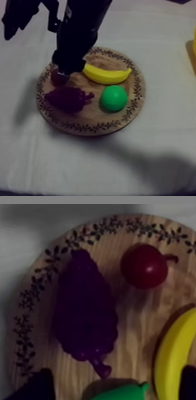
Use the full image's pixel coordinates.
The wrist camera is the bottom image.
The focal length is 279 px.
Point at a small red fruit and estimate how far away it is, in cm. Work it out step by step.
Location: (143, 266)
Endpoints: (136, 287), (154, 247)
Size in the image = sqrt((154 - 136)**2 + (287 - 247)**2) = 44 px
Real size ~ 4.7 cm
Depth = focal length * real size / size in the image = 279 * 4.7 / 44 = 29.8 cm
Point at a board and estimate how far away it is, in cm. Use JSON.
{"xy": [141, 328], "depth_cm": 32.1}
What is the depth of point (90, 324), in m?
0.265
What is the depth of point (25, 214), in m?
0.285
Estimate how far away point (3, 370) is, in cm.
28.6
